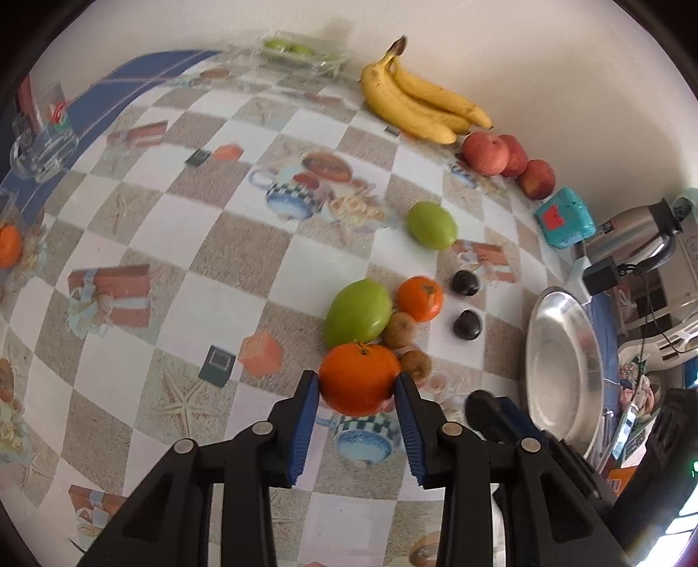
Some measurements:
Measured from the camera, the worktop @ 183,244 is 17.5 cm away.
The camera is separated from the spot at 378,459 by 17.2 cm.
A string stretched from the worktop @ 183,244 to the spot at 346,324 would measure 14.1 cm.
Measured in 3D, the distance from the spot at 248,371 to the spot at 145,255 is 12.5 cm.
